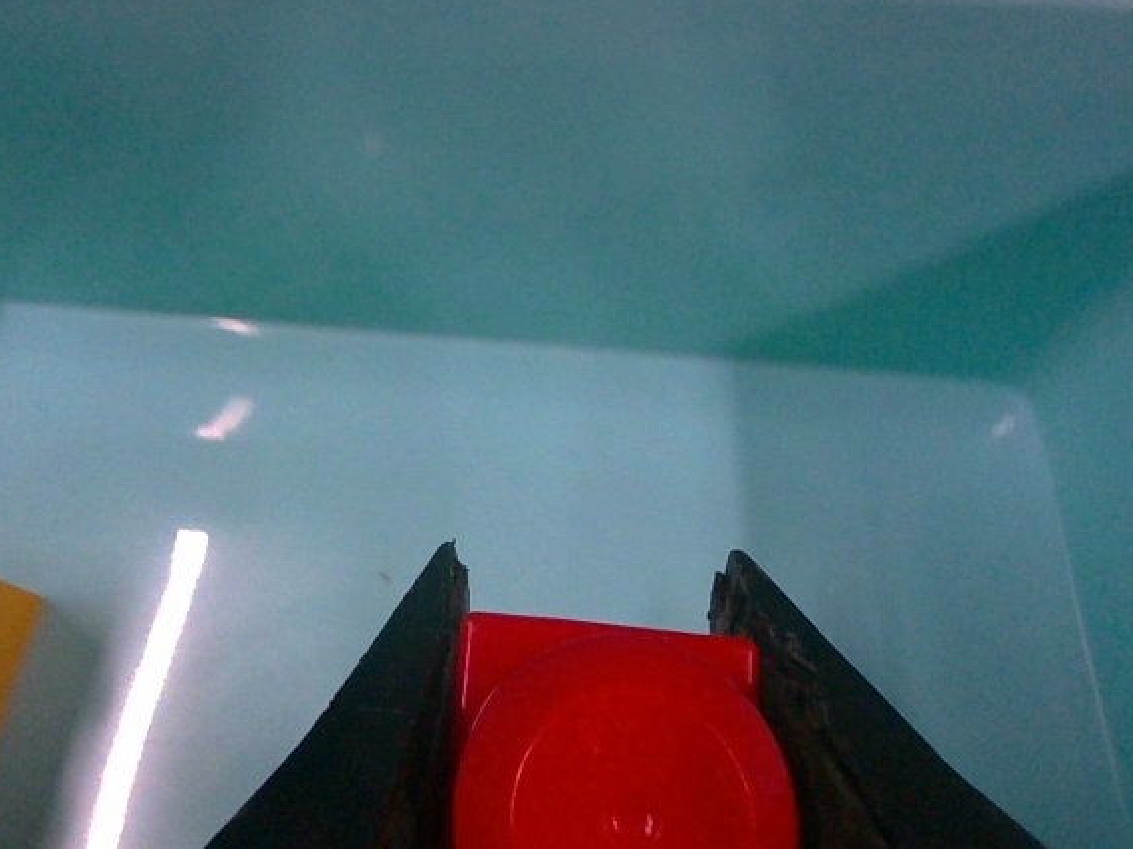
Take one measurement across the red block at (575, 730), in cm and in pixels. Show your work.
Physical size ~ 2.8 cm
Opposite edges: (455, 730), (768, 730)
Size in pixels = 768 - 455 = 313 px
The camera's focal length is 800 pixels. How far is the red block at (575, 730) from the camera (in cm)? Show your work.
Distance = focal length * physical size / size in pixels = 800 * 2.8 / 313 = 7.2 cm
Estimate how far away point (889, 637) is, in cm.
16.1
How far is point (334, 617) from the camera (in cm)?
16.4
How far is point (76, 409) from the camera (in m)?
0.188
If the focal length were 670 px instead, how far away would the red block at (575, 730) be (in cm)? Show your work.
Distance = focal length * physical size / size in pixels = 670 * 2.8 / 313 = 6.0 cm
